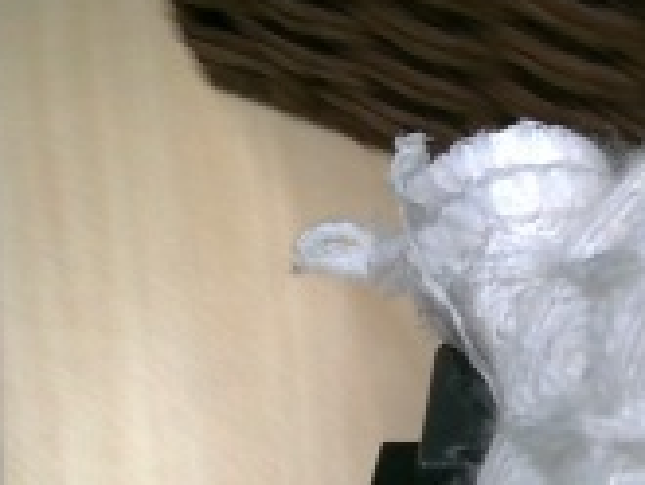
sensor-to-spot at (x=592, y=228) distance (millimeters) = 76
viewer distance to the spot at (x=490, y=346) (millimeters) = 78
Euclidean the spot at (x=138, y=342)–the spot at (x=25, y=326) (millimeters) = 21
